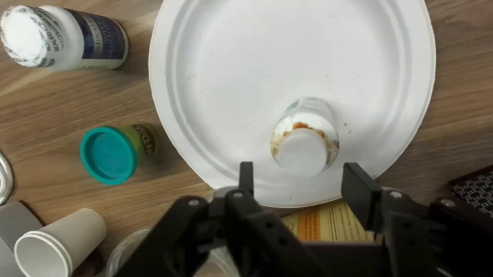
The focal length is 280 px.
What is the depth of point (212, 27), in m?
0.238
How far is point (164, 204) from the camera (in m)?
0.303
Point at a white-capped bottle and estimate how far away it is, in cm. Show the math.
Location: (305, 137)
Endpoints: (270, 143), (336, 132)
Size in pixels = √((336 - 270)² + (143 - 132)²) = 67 px
Actual size ≈ 4.0 cm
Depth = focal length · actual size / size in pixels = 280 · 4.0 / 67 = 16.7 cm
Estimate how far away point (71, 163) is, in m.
0.317
